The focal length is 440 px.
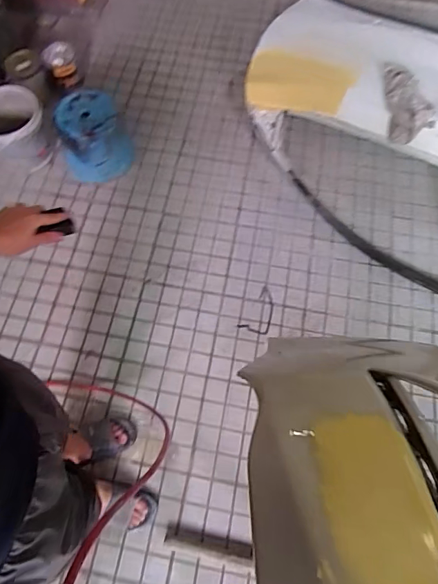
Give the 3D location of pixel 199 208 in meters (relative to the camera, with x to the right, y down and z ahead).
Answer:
(-0.083, -0.352, 1.838)

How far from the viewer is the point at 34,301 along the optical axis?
173.1cm

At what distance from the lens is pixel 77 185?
1.88 meters

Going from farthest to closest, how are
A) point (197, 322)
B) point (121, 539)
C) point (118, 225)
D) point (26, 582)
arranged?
point (118, 225)
point (197, 322)
point (121, 539)
point (26, 582)

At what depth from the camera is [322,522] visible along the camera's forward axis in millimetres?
532

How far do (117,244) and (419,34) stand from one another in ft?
5.60

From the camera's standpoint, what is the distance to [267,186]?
186.1 centimetres

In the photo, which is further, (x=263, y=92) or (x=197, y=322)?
(x=263, y=92)

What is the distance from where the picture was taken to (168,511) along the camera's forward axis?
1463 mm

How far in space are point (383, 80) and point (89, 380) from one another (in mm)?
1687

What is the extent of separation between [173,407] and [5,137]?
1.24 meters

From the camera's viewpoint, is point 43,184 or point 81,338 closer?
point 81,338

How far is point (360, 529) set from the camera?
0.51 m

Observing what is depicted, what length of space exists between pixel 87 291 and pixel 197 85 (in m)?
1.11

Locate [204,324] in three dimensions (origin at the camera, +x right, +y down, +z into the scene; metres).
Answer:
(-0.056, 0.118, 1.664)

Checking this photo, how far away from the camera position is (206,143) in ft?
6.49

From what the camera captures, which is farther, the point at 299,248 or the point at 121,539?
the point at 299,248

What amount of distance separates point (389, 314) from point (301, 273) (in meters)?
0.35

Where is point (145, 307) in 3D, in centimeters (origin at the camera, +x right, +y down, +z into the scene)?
(-28.0, 5.5, 169.4)

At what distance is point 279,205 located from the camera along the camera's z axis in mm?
1820

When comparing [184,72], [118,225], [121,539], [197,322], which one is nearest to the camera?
[121,539]

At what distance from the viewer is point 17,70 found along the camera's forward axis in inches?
77.01

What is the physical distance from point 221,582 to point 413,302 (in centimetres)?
113.1
